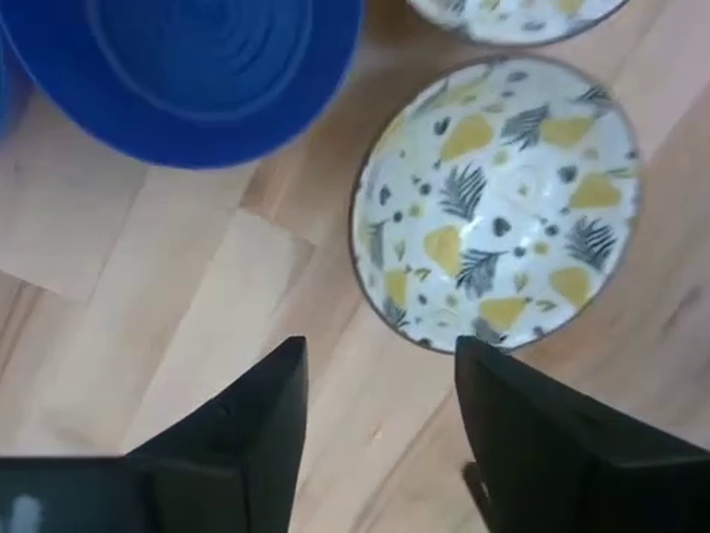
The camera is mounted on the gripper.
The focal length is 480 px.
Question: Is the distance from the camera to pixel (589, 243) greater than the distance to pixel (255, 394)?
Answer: yes

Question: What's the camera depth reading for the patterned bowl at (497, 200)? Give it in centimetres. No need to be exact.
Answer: 24 centimetres

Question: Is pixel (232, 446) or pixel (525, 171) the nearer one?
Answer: pixel (232, 446)

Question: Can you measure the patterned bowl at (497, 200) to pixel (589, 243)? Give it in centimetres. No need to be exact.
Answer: 5 centimetres

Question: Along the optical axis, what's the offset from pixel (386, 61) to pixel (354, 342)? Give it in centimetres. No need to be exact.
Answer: 5 centimetres

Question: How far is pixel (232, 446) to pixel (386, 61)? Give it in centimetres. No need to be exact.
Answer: 19 centimetres

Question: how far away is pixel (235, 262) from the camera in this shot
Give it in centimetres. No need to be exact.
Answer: 23 centimetres

